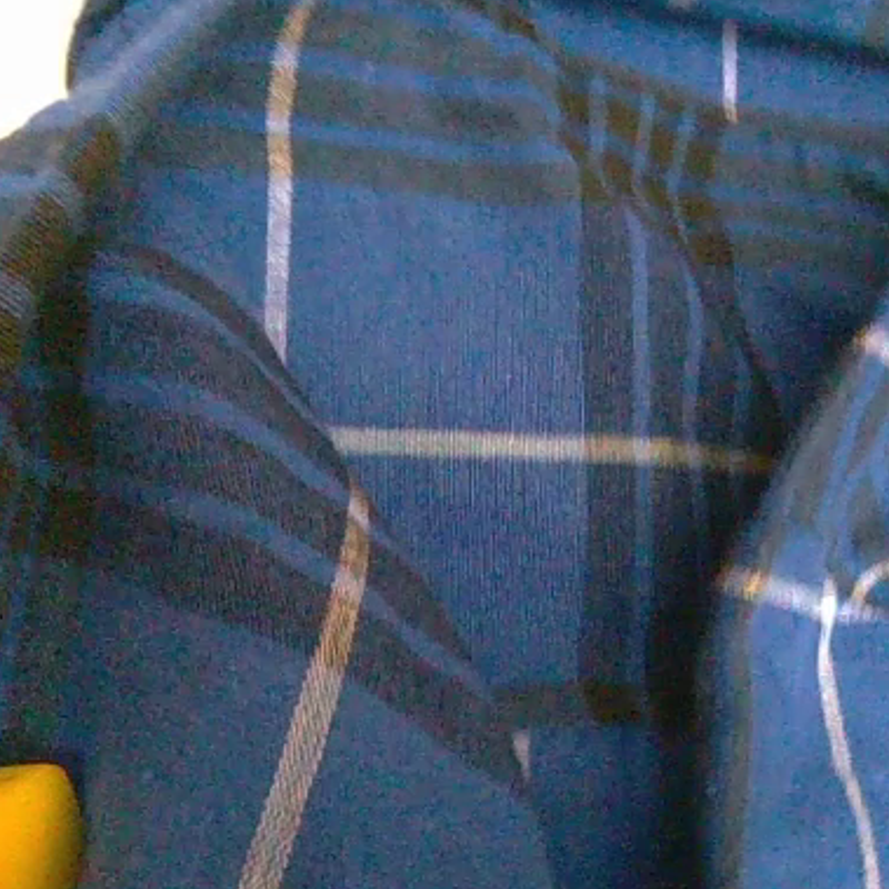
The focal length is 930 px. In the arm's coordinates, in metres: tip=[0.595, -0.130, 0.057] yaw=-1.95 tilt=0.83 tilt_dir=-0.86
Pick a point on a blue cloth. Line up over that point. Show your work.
Blue cloth: at (573, 428)
Where the gripper would land: (473, 803)
Error right in the image ≈ 0.022 m
Error up in the image ≈ 0.051 m
Image right, in the arm's axes = (cos(yaw), sin(yaw)) = (cos(-1.95), sin(-1.95)) = (-0.370, -0.929)
Image up, in the arm's axes = (-sin(yaw), cos(yaw)) = (0.929, -0.370)
Move = error right × image right + error up × image up = 0.022 × (-0.370, -0.929) + 0.051 × (0.929, -0.370) = (0.039, -0.039) m
Goal = tip + move = (0.595, -0.130) + (0.039, -0.039) = (0.634, -0.169) m
Distance to move = √(0.039² + (-0.039)²) = 0.055 m
Lined up before moving (within 0.02 m)? 0.055 ≥ 0.02, so no
